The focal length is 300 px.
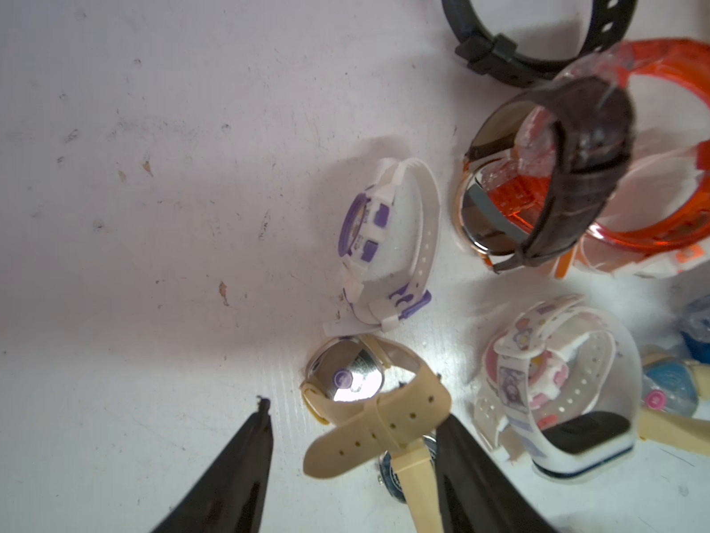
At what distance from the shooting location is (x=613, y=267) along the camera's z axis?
0.127 m

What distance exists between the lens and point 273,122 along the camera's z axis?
130 mm

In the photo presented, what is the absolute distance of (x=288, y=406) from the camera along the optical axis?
0.488ft

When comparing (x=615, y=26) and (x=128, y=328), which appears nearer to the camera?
(x=615, y=26)

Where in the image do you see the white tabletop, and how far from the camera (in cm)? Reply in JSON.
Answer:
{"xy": [107, 208], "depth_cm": 13.4}

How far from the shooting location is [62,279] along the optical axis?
0.138 meters

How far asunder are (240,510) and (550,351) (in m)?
0.122

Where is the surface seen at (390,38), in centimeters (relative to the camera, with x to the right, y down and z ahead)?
(1.5, -9.1, 12.7)

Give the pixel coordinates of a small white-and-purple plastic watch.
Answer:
[383,240]

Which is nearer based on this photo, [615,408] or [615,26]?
[615,26]

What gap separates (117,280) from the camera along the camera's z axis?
0.454ft

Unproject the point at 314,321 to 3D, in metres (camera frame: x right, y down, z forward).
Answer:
(-0.020, 0.025, 0.143)

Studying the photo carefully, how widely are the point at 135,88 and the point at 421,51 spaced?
12.7 centimetres

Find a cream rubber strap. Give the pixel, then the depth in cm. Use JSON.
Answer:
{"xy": [387, 418], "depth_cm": 8.9}

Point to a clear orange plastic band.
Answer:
(706, 78)

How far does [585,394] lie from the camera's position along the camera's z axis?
14.3 centimetres

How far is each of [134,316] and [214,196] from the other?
6.7 centimetres

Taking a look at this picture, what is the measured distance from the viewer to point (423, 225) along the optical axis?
0.138 meters

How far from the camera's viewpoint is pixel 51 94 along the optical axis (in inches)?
5.04

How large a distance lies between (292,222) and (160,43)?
0.091 metres

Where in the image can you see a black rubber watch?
(535, 56)

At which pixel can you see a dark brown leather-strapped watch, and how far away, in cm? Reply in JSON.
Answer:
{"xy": [581, 176], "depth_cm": 7.8}
